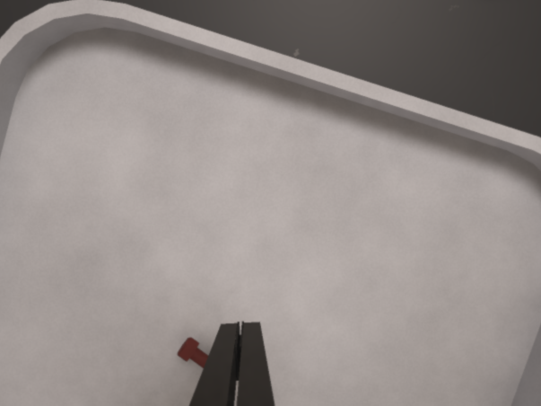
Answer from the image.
Prompt: how should the end effector move to reach pixel <309, 230>, relative to itself
Options: 3 centimeters to the left, 3 centimeters down, 5 centimeters forward | 3 centimeters to the right, 3 centimeters down, 5 centimeters forward | 3 centimeters to the left, 3 centimeters up, 5 centimeters forward | 3 centimeters to the right, 3 centimeters up, 5 centimeters forward
Response: 3 centimeters to the right, 3 centimeters up, 5 centimeters forward

Prompt: Relative to the gripper, where exactly is the tray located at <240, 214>: left/right, above/below, ahead/behind?
Options: 0 centimeters to the left, 4 centimeters up, 5 centimeters forward | 0 centimeters to the left, 4 centimeters down, 5 centimeters forward
Response: 0 centimeters to the left, 4 centimeters up, 5 centimeters forward

Prompt: Does the bolt lie closer than 2 centimeters to the tips of the claw?
Options: Yes | No
Response: No

